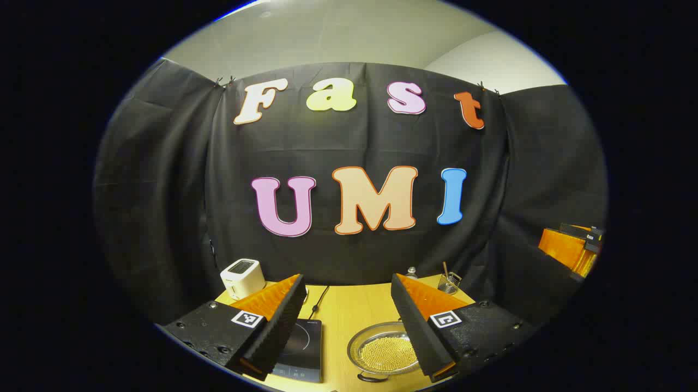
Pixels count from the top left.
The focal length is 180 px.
Find the distance between the white toaster near <242, 278> and the camera.
Somewhere near 533mm.
At what distance from the camera does the wooden table near <349, 310> appear?
Roughly 564mm.
depth of pixel <257, 86>
Pixel <257, 86> sits about 639mm away.
Is the gap between the camera and pixel <289, 207> smaller than 1000mm?
Yes.
What's the depth of pixel <355, 213> in this frame?
I'd say 676mm.
Which one is more in the foreground, pixel <342, 322> or pixel <416, 195>?
The nearer one is pixel <342, 322>.
Estimate how far the wooden table near <349, 310> lies from the white toaster near <242, 278> in the physical scene.
Estimated: 451mm.
